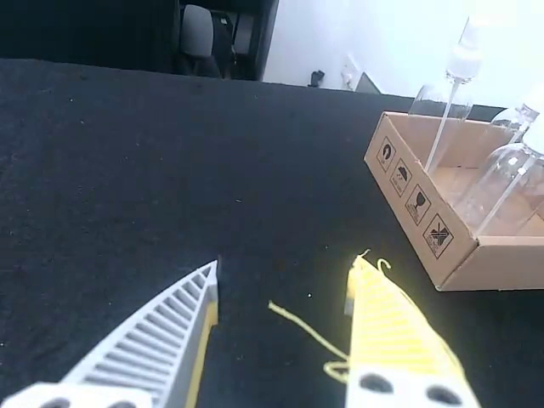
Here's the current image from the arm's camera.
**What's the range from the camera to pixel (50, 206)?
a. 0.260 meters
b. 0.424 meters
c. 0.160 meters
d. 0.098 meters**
a

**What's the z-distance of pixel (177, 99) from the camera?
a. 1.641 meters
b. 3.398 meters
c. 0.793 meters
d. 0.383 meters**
d

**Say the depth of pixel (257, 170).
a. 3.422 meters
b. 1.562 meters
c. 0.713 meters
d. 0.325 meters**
d

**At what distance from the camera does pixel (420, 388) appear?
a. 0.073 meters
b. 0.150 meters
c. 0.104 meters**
a

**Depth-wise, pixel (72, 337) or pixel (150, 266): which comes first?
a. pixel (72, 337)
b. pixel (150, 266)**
a

